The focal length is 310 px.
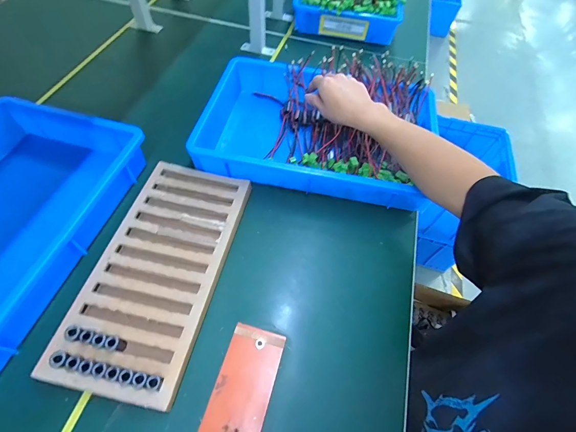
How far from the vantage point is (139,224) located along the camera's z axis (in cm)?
49.5

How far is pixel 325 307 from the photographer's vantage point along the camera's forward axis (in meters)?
0.474

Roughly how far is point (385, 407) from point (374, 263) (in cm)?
20.5

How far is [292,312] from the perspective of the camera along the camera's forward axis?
0.460 metres

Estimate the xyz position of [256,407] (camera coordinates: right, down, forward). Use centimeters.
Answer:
(-3.9, 23.8, 38.5)

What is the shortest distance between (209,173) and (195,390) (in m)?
0.342

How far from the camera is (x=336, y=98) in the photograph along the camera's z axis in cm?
50.0

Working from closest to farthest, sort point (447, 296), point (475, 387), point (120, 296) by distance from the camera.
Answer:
point (475, 387) → point (120, 296) → point (447, 296)

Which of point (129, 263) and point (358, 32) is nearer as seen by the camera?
point (129, 263)

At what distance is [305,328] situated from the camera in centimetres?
44.9

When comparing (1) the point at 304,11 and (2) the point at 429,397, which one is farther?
(1) the point at 304,11

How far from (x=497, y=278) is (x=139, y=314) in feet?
1.452

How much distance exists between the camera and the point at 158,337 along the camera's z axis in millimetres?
409

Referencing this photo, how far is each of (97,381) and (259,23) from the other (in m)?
0.764

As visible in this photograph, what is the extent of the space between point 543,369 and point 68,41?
128.2 centimetres

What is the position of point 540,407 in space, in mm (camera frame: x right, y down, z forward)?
(175, 132, 214)

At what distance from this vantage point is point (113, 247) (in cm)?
47.0

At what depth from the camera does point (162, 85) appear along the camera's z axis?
0.749 m

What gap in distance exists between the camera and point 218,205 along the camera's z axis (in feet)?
1.719

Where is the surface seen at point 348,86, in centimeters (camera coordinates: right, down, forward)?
(9.9, -21.3, 50.8)

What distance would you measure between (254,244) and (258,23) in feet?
1.797

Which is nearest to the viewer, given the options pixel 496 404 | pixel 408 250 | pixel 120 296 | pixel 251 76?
pixel 496 404

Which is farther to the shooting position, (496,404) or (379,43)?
(379,43)
